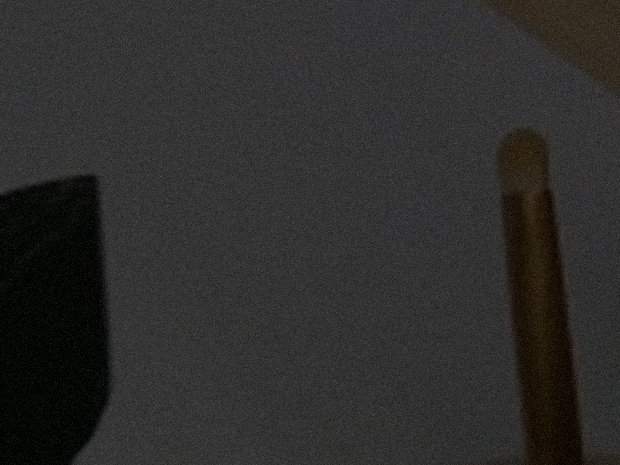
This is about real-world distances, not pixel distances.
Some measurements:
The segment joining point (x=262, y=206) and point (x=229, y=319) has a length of 38 millimeters.
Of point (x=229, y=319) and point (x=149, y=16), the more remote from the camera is point (x=149, y=16).
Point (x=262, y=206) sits 298 millimeters from the camera.
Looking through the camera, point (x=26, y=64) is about 348 millimeters away.
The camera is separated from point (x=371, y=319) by 270 millimeters.
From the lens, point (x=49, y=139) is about 326 millimeters away.
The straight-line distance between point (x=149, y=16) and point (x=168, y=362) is 137 millimeters.
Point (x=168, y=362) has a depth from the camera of 271 millimeters.
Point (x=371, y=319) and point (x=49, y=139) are 122 millimeters apart.
